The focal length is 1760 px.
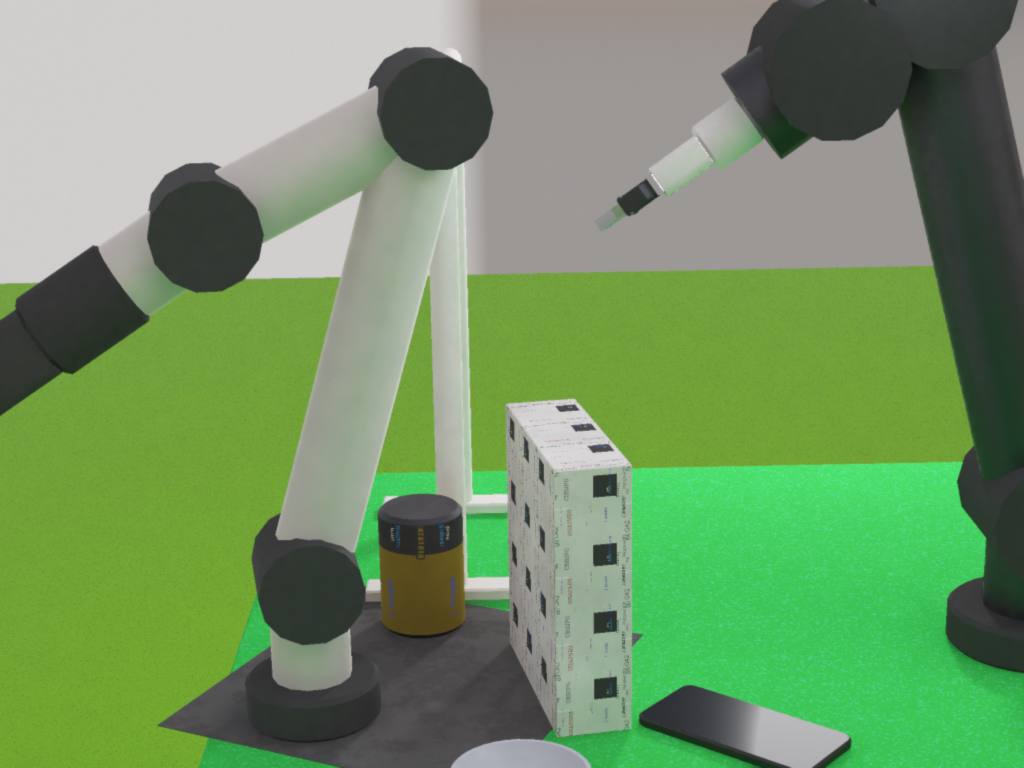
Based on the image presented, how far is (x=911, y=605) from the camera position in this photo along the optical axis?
5.192ft

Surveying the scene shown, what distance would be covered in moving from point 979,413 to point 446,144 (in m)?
0.500

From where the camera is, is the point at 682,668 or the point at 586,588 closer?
the point at 586,588

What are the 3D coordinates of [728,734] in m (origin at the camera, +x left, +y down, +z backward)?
(-0.164, 0.266, -1.334)

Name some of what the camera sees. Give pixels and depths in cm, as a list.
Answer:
- can [421,565]: 150.7 cm
- box [570,565]: 131.2 cm

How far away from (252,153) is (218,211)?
59 mm

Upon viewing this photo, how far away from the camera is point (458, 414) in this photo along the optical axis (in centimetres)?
156.3

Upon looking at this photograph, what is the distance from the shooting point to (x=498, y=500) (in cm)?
183.1

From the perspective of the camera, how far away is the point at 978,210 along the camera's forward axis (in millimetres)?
1360

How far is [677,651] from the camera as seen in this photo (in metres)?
1.497

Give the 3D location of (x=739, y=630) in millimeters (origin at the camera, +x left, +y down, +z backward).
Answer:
(-199, 215, -1537)

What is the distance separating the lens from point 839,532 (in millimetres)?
1761

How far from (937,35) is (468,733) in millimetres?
635

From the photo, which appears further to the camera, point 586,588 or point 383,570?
point 383,570

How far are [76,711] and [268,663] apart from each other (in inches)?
60.70

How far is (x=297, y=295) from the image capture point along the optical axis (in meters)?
5.647

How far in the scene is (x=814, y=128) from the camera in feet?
4.330

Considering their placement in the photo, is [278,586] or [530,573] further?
[530,573]
